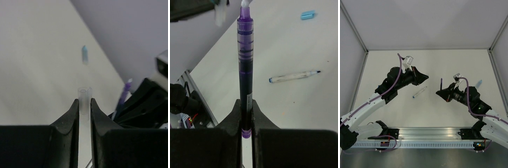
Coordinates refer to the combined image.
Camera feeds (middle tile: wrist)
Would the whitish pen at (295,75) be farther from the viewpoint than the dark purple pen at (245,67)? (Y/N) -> Y
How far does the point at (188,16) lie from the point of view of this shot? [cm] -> 14.4 cm
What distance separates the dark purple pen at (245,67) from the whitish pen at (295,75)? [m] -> 0.311 m
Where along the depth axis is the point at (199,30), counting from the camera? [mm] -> 687 mm
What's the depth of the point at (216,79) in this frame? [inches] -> 22.2 in
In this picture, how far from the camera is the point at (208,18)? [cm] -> 68.8 cm
